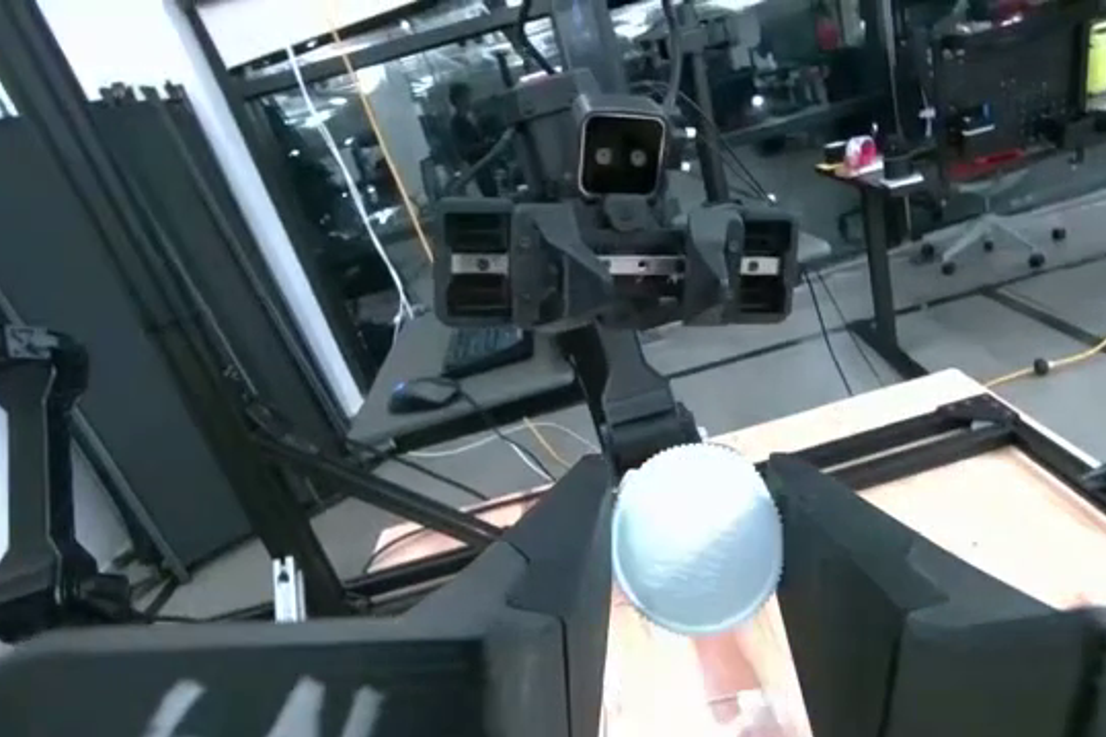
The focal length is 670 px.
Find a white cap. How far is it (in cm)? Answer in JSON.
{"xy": [696, 522], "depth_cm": 9.6}
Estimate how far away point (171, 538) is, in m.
2.592
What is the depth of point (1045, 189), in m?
3.528
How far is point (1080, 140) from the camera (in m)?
2.144
